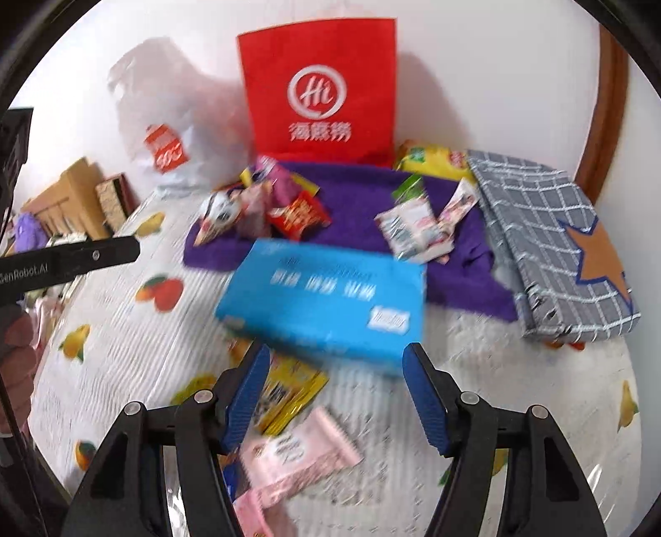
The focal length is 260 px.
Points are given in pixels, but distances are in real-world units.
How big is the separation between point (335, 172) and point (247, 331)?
293mm

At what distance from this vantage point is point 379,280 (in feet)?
0.619

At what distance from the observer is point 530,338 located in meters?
0.196

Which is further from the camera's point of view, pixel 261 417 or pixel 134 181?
pixel 134 181

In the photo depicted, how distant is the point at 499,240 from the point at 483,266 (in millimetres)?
91

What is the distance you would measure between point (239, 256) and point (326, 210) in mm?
142

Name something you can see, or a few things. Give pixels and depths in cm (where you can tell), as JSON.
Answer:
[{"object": "white plastic bag", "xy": [167, 121], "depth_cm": 30.3}, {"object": "yellow bag", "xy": [435, 162], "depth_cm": 37.0}, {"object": "purple towel", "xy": [359, 184], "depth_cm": 38.2}, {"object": "blue box", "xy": [325, 297], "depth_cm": 18.3}, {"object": "folded grey checked cloth", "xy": [556, 246]}, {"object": "yellow packet", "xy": [288, 392], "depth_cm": 17.4}]

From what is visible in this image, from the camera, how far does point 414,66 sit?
334 mm

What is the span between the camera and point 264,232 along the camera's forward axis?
29.7 centimetres

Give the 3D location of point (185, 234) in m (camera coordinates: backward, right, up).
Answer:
(-0.346, -0.221, 0.054)

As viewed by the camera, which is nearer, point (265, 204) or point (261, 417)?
point (261, 417)

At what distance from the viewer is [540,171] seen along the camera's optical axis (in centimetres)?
32.2

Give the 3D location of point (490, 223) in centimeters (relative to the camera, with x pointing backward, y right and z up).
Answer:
(-30.9, 22.5, 6.7)

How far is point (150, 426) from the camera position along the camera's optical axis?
0.181ft

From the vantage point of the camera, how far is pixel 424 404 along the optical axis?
0.079m

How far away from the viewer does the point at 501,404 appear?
0.164 metres

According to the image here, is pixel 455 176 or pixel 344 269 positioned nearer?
pixel 344 269

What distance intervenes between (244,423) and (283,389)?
0.345 ft
